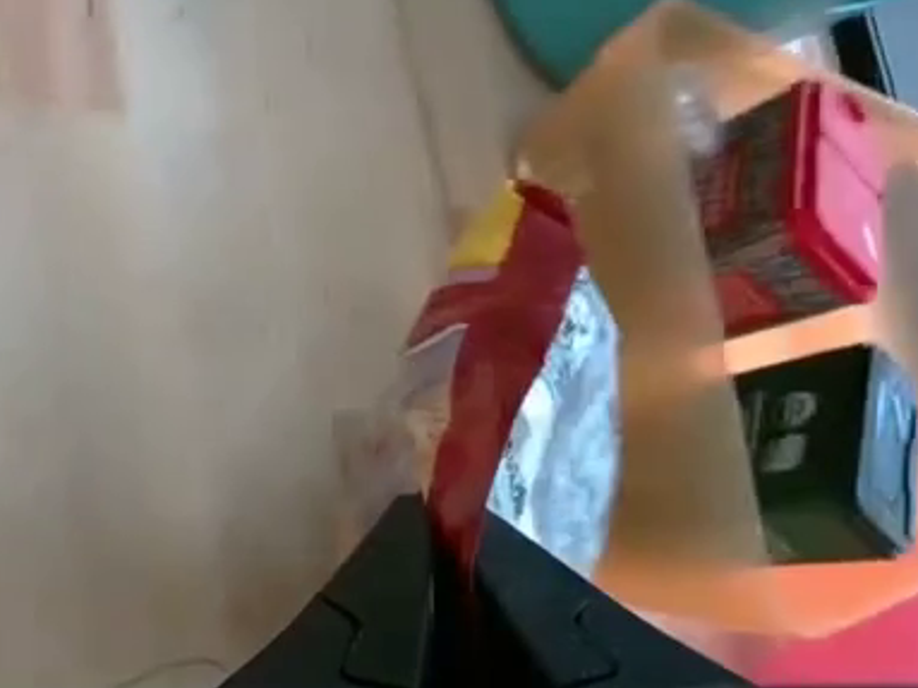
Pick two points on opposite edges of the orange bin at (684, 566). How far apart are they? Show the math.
True span: about 18.5 cm
Edge pixels: (743, 33), (848, 625)
Apparent span = sqrt((848 - 743)^2 + (625 - 33)^2) = 601 px
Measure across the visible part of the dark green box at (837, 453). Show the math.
True span: about 6.0 cm
Edge pixels: (819, 355), (857, 560)
Apparent span = sqrt((857 - 819)^2 + (560 - 355)^2) = 208 px
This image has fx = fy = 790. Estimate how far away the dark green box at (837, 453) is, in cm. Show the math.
Depth = focal length * true span / apparent span = 790 * 6.0 / 208 = 22.8 cm
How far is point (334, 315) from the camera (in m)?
0.219
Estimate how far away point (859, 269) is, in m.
0.226
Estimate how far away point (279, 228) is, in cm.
21.4
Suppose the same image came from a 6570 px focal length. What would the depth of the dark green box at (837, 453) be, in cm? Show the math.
Depth = focal length * true span / apparent span = 6570 * 6.0 / 208 = 189.5 cm
